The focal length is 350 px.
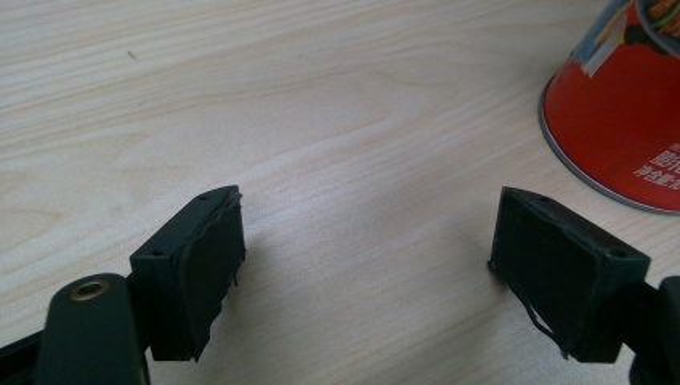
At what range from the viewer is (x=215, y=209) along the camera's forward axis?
0.08m

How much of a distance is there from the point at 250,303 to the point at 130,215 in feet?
0.17

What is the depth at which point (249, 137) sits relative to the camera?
126 millimetres

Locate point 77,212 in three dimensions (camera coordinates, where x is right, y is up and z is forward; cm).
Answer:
(-8.5, -0.6, 11.2)

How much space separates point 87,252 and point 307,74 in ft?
0.32

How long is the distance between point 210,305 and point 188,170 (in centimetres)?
6.4

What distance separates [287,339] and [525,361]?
0.06 meters

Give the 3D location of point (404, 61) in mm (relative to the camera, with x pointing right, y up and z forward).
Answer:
(27, 55, 145)

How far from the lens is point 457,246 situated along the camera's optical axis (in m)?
0.11

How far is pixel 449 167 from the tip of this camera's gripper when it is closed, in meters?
0.03

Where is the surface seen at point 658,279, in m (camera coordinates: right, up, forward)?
(0.091, -0.025, 0.099)

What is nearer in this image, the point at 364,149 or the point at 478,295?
the point at 478,295

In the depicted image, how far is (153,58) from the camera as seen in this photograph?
0.14 m

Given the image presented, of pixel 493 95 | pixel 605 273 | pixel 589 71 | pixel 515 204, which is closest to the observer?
pixel 605 273

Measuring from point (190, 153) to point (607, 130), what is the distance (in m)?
0.14

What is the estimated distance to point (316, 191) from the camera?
0.12m

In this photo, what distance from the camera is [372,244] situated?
10.7 centimetres

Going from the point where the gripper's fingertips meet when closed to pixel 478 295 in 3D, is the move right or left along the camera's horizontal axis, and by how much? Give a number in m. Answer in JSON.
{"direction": "right", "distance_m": 0.030}

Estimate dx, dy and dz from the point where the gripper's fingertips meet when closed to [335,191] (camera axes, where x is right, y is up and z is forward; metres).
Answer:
(-0.011, 0.008, 0.002)

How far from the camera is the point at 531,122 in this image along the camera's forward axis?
0.13 meters

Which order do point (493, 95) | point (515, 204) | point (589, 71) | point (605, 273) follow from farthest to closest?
1. point (493, 95)
2. point (589, 71)
3. point (515, 204)
4. point (605, 273)

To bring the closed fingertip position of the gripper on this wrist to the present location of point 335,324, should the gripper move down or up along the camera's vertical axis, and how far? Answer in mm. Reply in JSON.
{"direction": "down", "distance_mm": 29}

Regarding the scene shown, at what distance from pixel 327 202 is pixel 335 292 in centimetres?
2.9

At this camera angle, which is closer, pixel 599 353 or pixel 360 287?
pixel 599 353

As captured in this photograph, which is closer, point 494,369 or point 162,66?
point 494,369

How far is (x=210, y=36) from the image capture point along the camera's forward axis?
15.3 centimetres

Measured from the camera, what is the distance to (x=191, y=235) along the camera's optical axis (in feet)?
0.21
